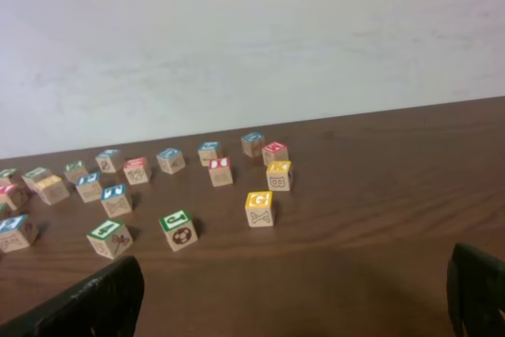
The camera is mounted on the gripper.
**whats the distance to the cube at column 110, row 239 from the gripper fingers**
It's 0.311 m.

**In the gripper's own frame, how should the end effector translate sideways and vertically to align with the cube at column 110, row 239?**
Go 0.197 m left and 0.139 m down.

